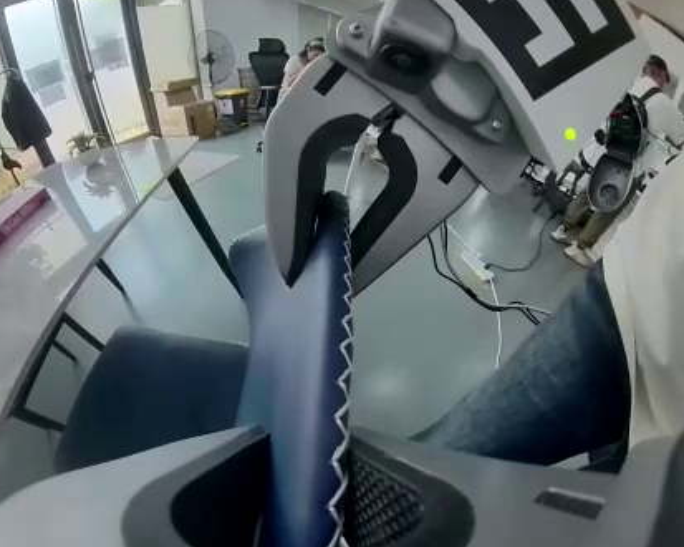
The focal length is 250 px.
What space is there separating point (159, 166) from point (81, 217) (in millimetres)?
191

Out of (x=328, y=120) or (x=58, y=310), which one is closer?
(x=328, y=120)

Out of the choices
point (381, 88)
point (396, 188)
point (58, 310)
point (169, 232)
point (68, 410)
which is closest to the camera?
point (381, 88)

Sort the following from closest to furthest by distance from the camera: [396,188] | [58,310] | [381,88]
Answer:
[381,88] < [396,188] < [58,310]

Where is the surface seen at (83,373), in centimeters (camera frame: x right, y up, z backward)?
(-109.1, -40.9, -66.5)

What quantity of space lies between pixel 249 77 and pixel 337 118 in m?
4.608

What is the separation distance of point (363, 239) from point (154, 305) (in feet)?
4.101

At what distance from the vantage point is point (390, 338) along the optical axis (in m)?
1.071

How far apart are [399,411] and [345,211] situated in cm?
91.6

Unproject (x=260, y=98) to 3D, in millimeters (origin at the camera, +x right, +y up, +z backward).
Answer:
(-742, 1808, -2232)

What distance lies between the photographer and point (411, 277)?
1.369 metres

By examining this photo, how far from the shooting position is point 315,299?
115 millimetres

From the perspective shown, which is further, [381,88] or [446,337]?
[446,337]

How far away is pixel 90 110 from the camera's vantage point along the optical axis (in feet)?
6.224

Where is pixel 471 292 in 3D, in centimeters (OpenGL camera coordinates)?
(71.6, -9.2, -135.5)

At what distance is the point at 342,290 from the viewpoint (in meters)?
0.110

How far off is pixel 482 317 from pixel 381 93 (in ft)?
4.529

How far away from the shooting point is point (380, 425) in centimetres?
81.0

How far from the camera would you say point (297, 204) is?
0.393 feet

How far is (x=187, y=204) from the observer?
638mm

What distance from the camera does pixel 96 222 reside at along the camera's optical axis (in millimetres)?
260

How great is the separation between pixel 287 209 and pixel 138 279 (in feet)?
4.713

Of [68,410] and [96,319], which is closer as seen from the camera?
[68,410]
